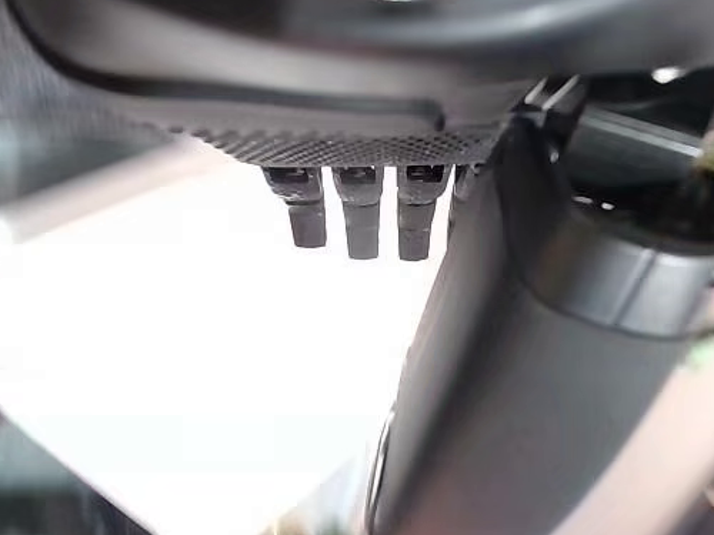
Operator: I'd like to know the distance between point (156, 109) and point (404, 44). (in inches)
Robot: The distance is about 1.5 in.
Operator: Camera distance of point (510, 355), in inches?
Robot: About 2.3 in.
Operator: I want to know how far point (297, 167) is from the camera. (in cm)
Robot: 11.3 cm or so.
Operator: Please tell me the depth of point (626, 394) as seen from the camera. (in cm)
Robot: Approximately 5.7 cm.
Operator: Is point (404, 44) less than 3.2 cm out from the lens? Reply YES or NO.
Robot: NO
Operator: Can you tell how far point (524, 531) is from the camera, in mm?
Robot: It's about 81 mm away.
